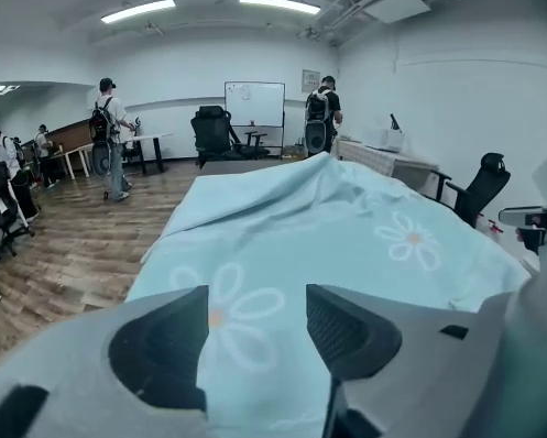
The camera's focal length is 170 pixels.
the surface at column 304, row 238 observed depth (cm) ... 29.1
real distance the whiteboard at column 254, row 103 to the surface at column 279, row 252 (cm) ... 345.4
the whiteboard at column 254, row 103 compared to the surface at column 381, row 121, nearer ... surface at column 381, row 121
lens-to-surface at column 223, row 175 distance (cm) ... 51.9
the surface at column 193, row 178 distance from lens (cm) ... 251.5
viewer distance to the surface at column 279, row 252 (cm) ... 25.8
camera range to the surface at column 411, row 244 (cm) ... 27.5
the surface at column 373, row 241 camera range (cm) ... 28.9
